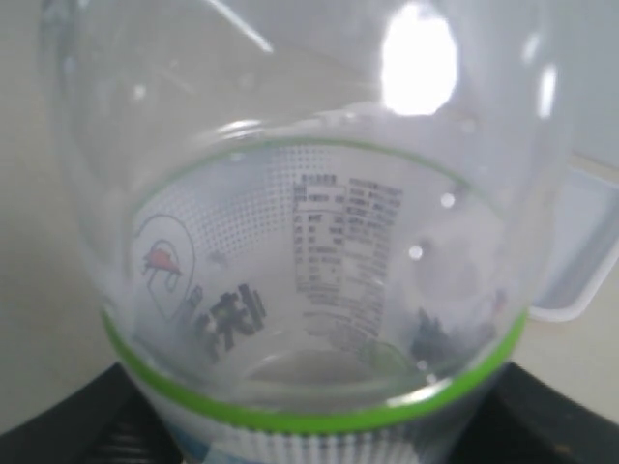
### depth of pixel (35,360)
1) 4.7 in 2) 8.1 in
2

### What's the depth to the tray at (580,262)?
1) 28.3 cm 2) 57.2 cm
1

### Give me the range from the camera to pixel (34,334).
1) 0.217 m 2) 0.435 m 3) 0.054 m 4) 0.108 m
1

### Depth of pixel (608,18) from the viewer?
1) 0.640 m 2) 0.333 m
2

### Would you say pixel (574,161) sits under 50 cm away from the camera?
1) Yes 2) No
1

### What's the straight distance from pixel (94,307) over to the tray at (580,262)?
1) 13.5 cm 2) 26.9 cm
2

